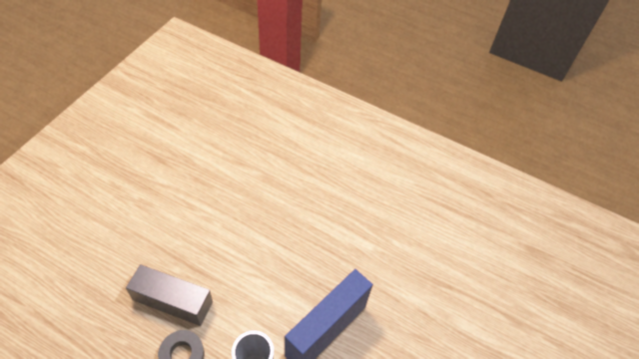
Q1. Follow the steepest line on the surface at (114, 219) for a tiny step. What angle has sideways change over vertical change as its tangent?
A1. approx. 90°

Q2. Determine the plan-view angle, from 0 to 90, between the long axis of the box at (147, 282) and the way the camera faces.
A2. approx. 75°

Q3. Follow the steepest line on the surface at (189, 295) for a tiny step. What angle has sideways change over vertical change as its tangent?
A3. approx. 90°

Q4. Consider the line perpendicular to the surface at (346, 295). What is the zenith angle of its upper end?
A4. approx. 0°

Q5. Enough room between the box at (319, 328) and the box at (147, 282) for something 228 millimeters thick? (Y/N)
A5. N

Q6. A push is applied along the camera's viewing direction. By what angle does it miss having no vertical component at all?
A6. approx. 55°

